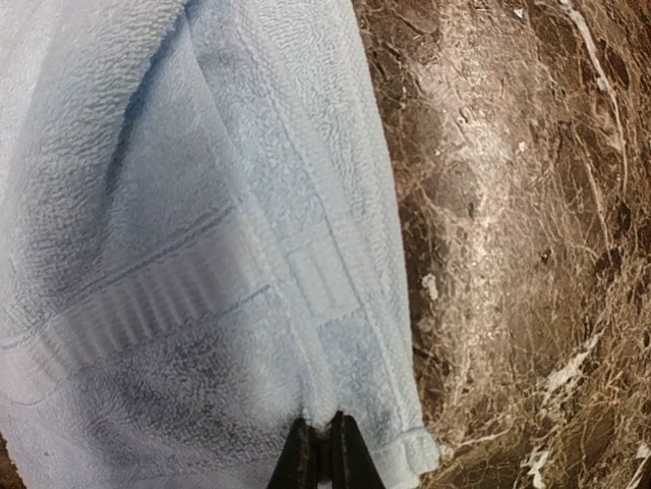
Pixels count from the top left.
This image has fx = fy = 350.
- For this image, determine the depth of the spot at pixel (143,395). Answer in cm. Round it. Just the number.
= 9
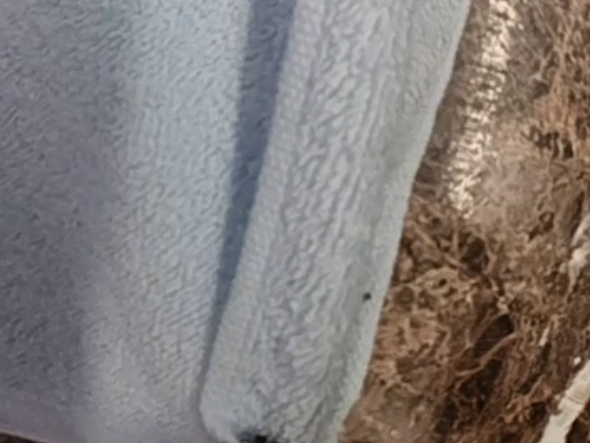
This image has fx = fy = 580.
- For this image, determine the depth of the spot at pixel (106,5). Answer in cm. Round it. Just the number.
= 10
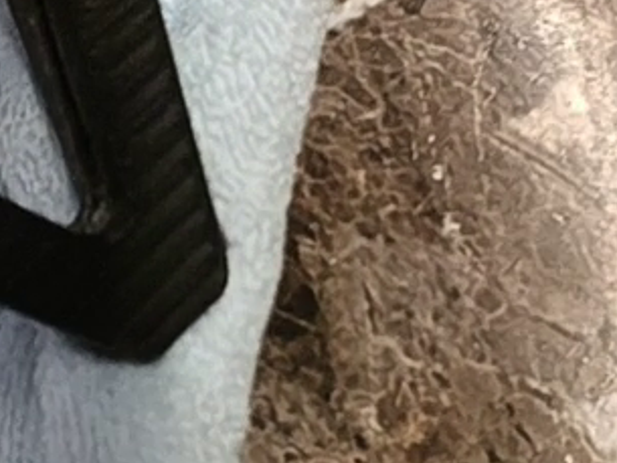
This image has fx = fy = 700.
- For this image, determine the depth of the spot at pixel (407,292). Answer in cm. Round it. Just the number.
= 11
